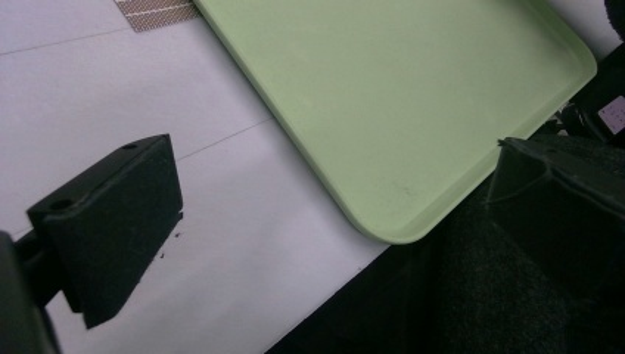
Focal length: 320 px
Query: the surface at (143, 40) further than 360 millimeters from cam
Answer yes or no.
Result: No.
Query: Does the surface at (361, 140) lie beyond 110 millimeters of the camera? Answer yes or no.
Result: Yes.
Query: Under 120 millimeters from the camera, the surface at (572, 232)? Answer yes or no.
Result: Yes.
